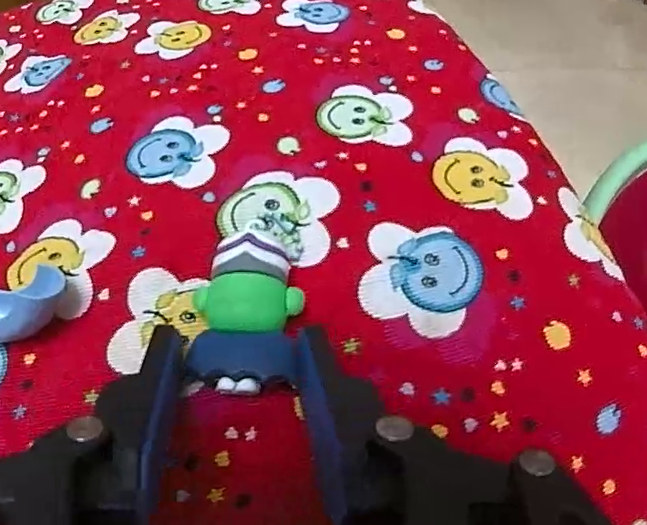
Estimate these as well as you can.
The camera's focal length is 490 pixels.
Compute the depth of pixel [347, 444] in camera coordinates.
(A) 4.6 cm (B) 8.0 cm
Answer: B
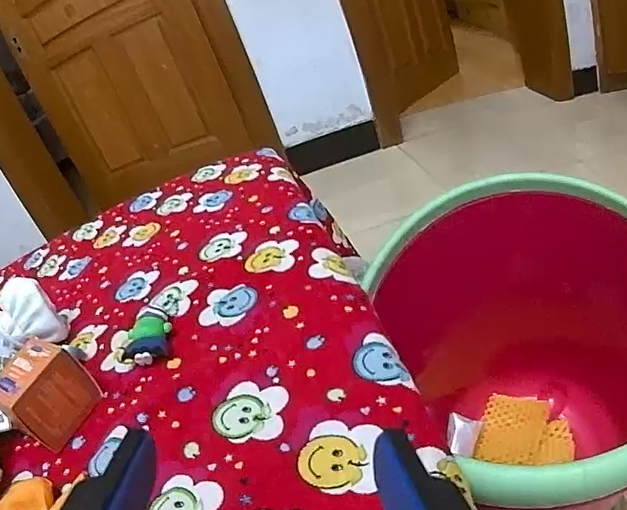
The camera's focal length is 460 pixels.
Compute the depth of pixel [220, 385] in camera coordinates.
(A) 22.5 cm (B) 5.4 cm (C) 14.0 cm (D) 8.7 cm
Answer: A
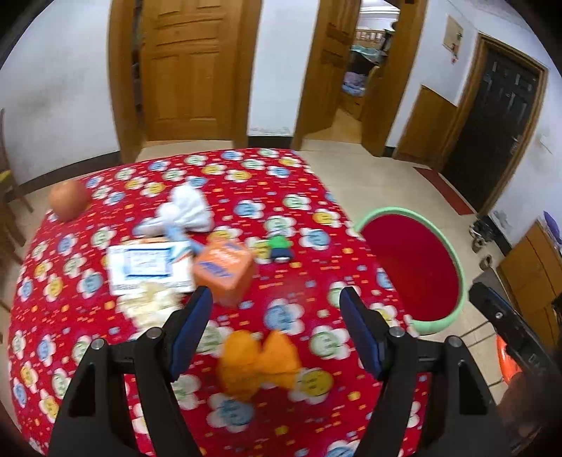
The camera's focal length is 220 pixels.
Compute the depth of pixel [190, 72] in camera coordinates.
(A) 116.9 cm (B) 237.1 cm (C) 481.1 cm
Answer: A
